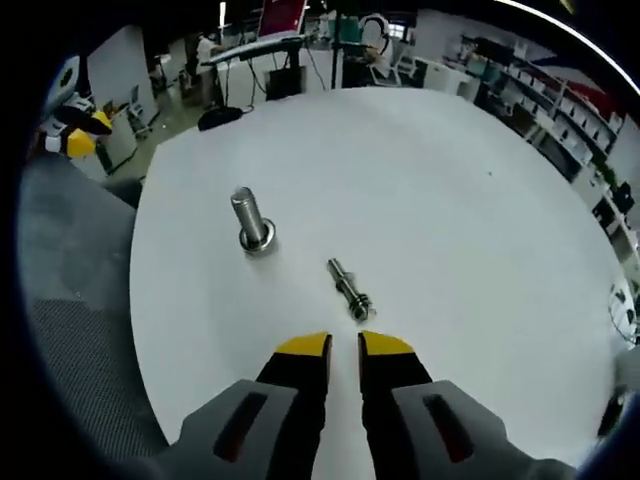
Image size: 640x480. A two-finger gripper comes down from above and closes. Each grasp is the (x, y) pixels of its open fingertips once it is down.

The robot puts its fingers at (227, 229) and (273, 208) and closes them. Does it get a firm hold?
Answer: Yes

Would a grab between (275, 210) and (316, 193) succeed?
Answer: No

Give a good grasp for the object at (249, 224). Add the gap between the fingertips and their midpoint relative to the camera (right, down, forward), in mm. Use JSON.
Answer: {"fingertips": [[230, 232], [273, 213]], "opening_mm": 41, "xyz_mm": [-73, -15, 171]}

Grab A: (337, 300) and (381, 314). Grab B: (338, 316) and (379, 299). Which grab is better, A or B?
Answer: B

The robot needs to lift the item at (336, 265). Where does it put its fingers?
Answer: [[328, 307], [381, 291]]

